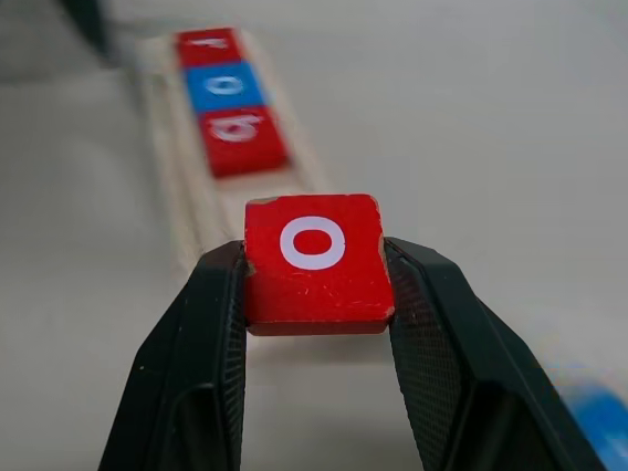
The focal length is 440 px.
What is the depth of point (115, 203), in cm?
15.1
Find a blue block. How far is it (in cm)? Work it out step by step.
Pixel: (228, 86)
Edges: (189, 92), (258, 82)
Size in the image = sqrt((258 - 189)**2 + (92 - 82)**2) = 70 px
Real size ~ 2.8 cm
Distance from the camera = focal length * real size / size in the image = 440 * 2.8 / 70 = 17.6 cm
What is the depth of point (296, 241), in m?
0.093
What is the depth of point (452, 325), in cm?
6.5
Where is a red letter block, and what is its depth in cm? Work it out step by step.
Pixel: (318, 278)
Edges: (250, 266), (385, 263)
Size in the image = sqrt((385 - 250)**2 + (266 - 263)**2) = 135 px
Real size ~ 2.8 cm
Distance from the camera = focal length * real size / size in the image = 440 * 2.8 / 135 = 9.1 cm
